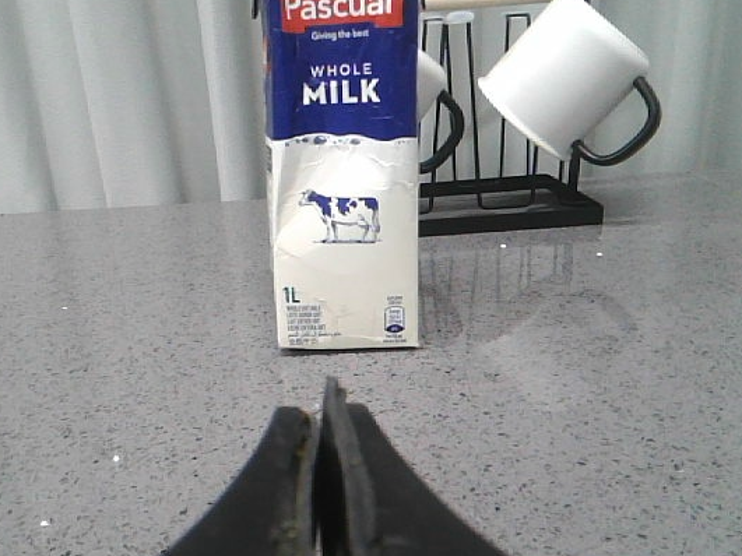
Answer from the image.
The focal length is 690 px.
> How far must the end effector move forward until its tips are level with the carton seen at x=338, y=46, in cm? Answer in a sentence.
For the fingertips to be even with the carton, the arm must advance 23.1 centimeters.
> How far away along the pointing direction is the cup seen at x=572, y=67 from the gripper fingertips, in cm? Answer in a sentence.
Along the gripper's pointing direction, the cup seen at x=572, y=67 lies ahead of the fingertips by 40.6 centimeters.
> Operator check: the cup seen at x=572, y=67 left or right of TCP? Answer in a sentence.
The cup seen at x=572, y=67 is positioned to the gripper's right.
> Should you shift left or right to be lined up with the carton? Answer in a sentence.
Aligning the TCP with the carton requires a shift to the right.
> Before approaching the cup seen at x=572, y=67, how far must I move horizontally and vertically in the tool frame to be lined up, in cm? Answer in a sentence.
The sideways and vertical offset from the gripper's axis to the cup seen at x=572, y=67 is 18.3 centimeters right and 5.3 centimeters up.
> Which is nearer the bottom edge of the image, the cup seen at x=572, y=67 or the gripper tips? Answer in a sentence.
The gripper tips are nearer the bottom of the image than the cup seen at x=572, y=67.
